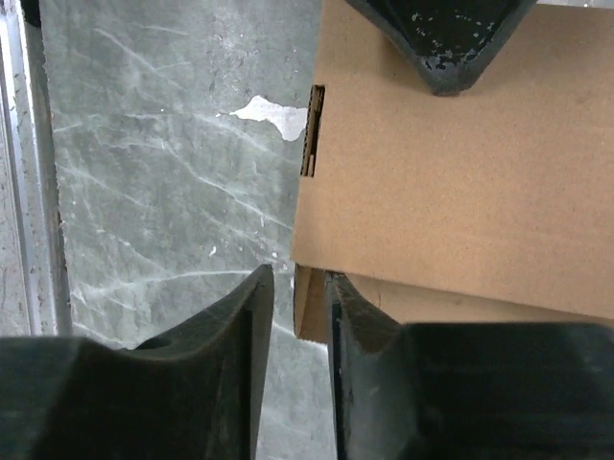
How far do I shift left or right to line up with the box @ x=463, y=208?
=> Roughly 5.1 cm right for the box.
